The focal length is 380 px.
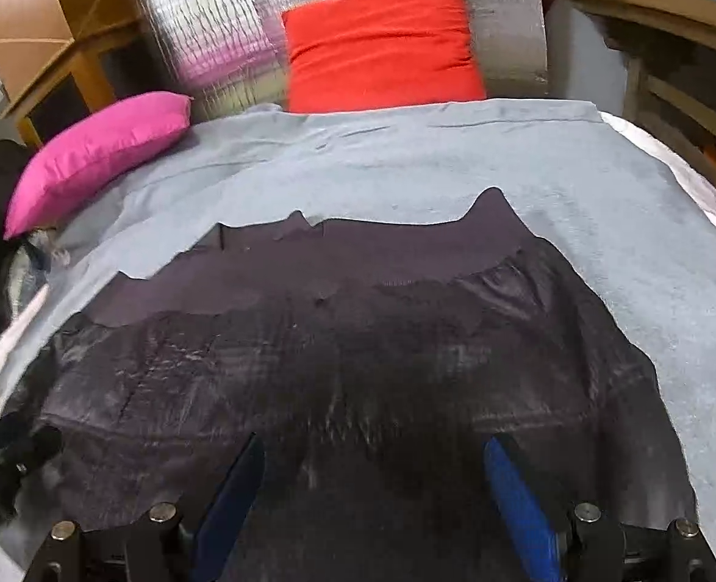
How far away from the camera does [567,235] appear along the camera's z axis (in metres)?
0.277

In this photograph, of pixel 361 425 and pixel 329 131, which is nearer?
pixel 361 425

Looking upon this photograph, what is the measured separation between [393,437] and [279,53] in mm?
946

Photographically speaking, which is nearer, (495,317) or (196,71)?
(495,317)

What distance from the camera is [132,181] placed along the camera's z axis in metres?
0.539

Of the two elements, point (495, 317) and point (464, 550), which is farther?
point (495, 317)

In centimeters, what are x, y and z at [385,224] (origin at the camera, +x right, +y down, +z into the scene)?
(2.0, -5.1, 28.6)

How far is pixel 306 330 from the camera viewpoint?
197mm

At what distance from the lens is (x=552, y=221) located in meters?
0.291

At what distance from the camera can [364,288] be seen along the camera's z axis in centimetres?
22.3

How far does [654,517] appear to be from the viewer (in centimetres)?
8.7

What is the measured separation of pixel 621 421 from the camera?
0.124m

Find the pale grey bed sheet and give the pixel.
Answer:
(700, 247)

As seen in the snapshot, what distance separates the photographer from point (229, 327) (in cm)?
21.0

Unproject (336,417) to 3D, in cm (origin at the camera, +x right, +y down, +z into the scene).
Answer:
(-0.9, 5.4, 15.5)

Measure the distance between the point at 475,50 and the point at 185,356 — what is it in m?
0.855

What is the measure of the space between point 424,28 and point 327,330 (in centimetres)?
68.6

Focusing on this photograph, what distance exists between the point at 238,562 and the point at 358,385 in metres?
0.093
